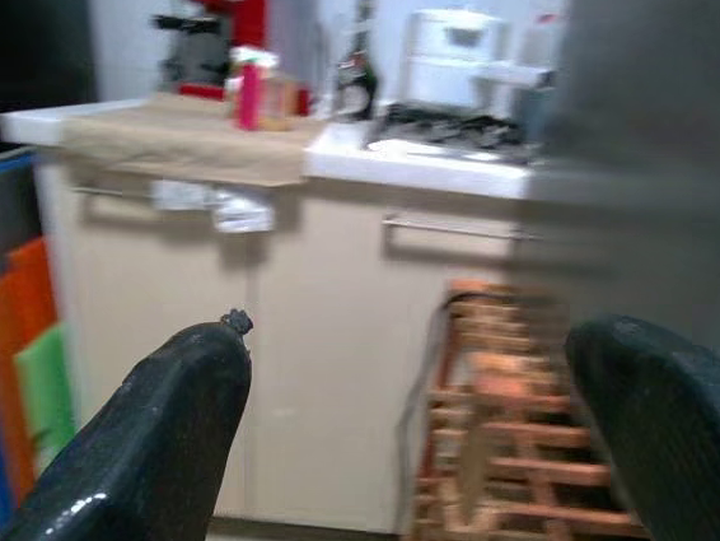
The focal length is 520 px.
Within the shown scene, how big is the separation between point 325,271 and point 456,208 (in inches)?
8.10

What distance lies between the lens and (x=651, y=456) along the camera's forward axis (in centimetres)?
7.5

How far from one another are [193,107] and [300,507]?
734 mm

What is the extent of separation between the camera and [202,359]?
0.264 ft

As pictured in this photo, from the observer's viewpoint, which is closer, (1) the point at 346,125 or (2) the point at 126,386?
(2) the point at 126,386

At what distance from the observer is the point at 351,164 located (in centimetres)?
68.7

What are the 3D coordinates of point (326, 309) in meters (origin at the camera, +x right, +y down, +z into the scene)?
(-0.049, 0.061, 0.776)

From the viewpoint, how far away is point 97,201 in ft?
2.403

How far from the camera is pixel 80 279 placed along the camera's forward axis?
0.778 meters

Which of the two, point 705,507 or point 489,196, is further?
point 489,196

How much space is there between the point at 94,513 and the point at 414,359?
764 millimetres

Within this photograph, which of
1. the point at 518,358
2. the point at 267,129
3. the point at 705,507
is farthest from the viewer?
the point at 267,129

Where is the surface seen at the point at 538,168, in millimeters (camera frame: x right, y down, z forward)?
(225, -127, 650)

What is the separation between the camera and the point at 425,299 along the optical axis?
2.503ft

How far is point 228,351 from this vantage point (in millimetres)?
90

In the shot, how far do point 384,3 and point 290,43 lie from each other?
0.814 feet

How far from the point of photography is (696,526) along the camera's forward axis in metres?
0.065

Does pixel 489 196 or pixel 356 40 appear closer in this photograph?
pixel 489 196

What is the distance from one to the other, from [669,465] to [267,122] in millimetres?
767

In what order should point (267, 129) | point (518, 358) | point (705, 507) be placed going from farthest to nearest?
1. point (267, 129)
2. point (518, 358)
3. point (705, 507)

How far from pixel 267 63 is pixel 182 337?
33.69 inches

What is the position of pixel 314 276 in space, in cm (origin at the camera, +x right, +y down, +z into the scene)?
(-6.4, 1.1, 75.6)

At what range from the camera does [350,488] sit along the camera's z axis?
0.903 meters
